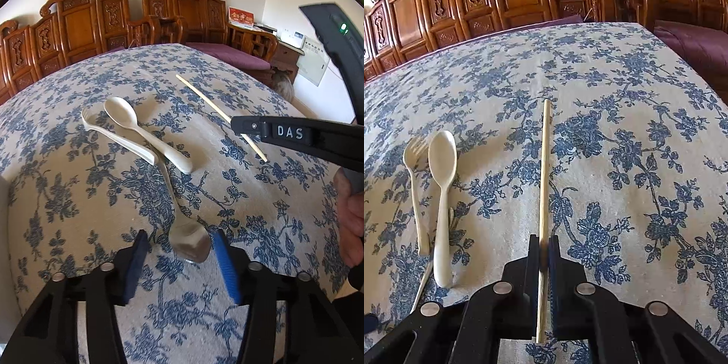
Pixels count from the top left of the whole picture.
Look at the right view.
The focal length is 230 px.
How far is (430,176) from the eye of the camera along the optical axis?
0.705 feet

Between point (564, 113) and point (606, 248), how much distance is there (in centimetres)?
15.2

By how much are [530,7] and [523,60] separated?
89.4 centimetres

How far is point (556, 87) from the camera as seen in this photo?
0.28 meters

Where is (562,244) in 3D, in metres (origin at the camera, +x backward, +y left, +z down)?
(-0.150, -0.011, 0.042)

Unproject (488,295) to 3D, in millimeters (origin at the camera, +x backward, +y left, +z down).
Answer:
(-74, 20, 40)

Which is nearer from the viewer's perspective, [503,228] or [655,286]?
[655,286]

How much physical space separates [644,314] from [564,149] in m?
0.16

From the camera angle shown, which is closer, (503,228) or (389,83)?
(503,228)

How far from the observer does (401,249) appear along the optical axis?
0.17 meters

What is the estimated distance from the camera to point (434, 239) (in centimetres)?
16.8

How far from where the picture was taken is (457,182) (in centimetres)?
20.2

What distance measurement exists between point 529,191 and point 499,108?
0.14 m

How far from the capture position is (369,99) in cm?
46.5

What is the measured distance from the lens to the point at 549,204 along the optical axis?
172 mm

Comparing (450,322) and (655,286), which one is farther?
(655,286)

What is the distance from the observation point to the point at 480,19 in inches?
38.84
